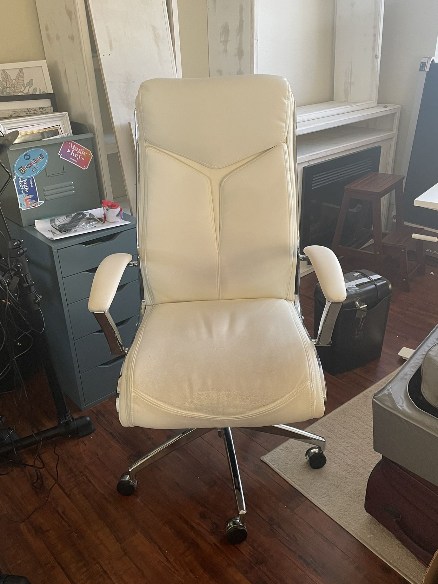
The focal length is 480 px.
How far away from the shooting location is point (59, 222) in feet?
5.59

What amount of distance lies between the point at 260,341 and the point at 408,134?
2.29 m

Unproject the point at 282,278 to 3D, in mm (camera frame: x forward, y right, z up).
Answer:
(1492, 197, 41)

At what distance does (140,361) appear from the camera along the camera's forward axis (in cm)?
119

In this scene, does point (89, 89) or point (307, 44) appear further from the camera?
point (307, 44)

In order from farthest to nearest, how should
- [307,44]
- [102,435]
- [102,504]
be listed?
[307,44] > [102,435] > [102,504]

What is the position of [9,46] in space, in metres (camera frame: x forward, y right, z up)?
(1.87, -0.81, 0.95)

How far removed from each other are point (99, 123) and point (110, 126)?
373 millimetres

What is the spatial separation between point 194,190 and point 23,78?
37.8 inches

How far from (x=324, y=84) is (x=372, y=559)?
8.49 ft

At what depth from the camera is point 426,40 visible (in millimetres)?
2788

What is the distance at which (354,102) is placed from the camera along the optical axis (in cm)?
290

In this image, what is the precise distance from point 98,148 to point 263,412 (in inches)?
48.5

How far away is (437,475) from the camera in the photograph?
45.0 inches

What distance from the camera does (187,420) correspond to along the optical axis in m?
1.14

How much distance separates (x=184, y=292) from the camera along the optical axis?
4.94ft

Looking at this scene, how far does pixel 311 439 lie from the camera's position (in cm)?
151

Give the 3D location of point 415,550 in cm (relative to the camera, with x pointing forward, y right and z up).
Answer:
(126, 51, -67)

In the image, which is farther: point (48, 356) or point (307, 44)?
point (307, 44)

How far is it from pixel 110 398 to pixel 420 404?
3.86 ft

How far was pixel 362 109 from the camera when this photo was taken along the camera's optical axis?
282 cm

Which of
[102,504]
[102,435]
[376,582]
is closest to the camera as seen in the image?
[376,582]
